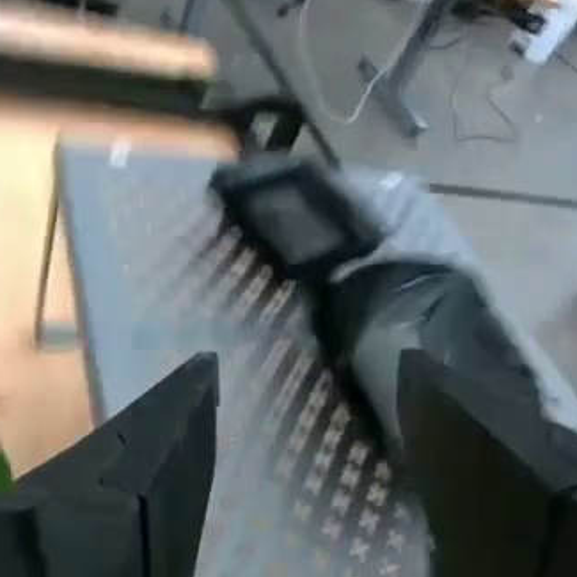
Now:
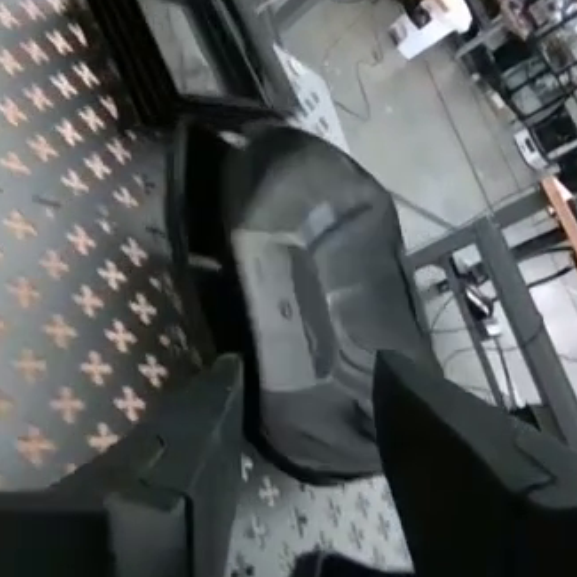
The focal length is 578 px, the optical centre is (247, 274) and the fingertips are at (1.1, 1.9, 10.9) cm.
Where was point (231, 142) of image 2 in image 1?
[340, 286]
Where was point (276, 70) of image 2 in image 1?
[365, 208]
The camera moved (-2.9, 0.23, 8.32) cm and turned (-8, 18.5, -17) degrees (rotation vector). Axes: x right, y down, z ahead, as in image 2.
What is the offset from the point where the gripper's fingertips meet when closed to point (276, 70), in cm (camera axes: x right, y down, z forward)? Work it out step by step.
Match in image 1: (365, 208)
Lens distortion: small
Corrected for the turn = (365, 208) rotated by (8, -18.5, 17) degrees = (206, 137)
Parallax in x = 206 − 276 = -70 px
Pixels from centre = 206 − 247 = -41 px
Depth = (focal length × move right − pixels from centre × move ahead) / parallax = (578 × (-2.9) − (-41) × 8.32) / (-70) = (-1676.2 − (-341.12)) / (-70) = -1335.08 / (-70) = 19.1 cm
Right of the camera = (x − centre x) × depth / focal length = (276 − 247) × 19.1 / 578 = 1.0 cm
Down from the camera = (y − centre y) × depth / focal length = (70 − 274) × 19.1 / 578 = -6.7 cm
From the fingertips = (right, down, depth) − fingertips = (1.0, -6.7, 19.1) − (1.1, 1.9, 10.9) = (-0.1, -8.6, 8.2) cm
Between the fingers? no
